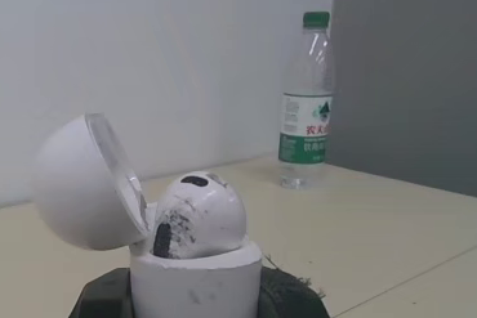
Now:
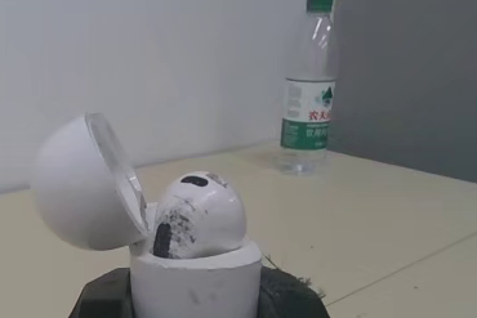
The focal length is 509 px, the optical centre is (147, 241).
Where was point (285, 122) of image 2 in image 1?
[283, 137]
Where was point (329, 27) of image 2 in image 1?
[325, 43]
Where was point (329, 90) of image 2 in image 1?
[326, 105]
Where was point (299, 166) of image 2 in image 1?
[297, 180]
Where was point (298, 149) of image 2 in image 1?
[296, 163]
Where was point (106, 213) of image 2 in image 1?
moved
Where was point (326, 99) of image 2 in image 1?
[323, 114]
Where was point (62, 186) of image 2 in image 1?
moved
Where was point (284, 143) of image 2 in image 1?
[282, 157]
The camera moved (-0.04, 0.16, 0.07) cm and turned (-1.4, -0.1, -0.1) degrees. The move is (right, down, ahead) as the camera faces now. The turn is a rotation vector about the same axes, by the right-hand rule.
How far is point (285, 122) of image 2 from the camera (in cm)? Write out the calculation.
Match in image 1: (283, 137)
Lens distortion: small
Corrected for the turn = (283, 137) rotated by (1.4, 0.1, 0.1) degrees = (285, 124)
Shift in y = 124 - 122 = 2 px, too small to triangulate
Depth by eye: about 71.6 cm
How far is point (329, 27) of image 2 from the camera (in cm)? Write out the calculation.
Match in image 1: (325, 43)
Lens distortion: small
Corrected for the turn = (325, 43) rotated by (1.4, 0.1, 0.1) degrees = (328, 29)
Shift in y = 29 - 27 = 2 px, too small to triangulate
Depth by eye: about 66.5 cm
